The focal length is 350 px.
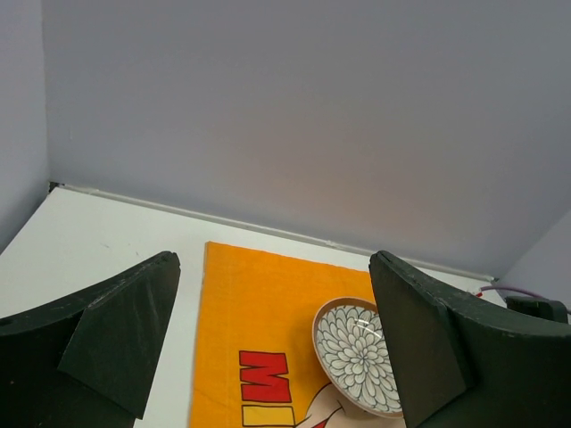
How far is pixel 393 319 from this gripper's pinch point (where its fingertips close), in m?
0.06

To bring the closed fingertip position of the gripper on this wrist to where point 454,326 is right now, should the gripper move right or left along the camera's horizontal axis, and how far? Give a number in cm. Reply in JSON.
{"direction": "right", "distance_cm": 4.3}

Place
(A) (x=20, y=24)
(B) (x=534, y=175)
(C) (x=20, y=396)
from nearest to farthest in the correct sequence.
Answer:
(C) (x=20, y=396), (A) (x=20, y=24), (B) (x=534, y=175)

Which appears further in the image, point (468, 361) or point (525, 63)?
point (525, 63)

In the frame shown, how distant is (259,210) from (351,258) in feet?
0.80

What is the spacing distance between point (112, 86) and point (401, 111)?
53.6cm

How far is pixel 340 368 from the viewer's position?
1.820 ft

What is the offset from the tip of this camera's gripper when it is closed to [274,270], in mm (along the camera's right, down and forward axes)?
(-21, 85, 540)

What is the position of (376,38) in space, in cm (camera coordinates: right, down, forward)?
(15.2, -31.1, 59.8)

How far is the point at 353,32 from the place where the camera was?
58.8 cm

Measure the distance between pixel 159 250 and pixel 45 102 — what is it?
326mm

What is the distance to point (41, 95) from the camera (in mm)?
584

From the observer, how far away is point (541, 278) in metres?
0.91

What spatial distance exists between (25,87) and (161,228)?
0.31m

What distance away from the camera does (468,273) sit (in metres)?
0.97

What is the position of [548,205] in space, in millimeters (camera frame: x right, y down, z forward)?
(654, -34, 869)

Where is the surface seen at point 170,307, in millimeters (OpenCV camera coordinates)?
(-48, 36, 142)

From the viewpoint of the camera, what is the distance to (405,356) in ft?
0.36

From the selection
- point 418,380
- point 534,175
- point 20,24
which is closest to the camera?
point 418,380

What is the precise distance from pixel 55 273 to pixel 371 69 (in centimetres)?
62.0

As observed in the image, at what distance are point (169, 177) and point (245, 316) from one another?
33.9 cm

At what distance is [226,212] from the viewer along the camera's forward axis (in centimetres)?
79.1

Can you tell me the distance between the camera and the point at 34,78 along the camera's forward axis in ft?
1.81

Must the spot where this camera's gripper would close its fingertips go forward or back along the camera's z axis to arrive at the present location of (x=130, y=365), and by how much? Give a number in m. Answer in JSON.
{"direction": "back", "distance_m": 0.044}

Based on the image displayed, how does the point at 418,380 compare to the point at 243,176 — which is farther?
the point at 243,176

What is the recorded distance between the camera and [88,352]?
3.29 inches

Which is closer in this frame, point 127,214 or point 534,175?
point 127,214
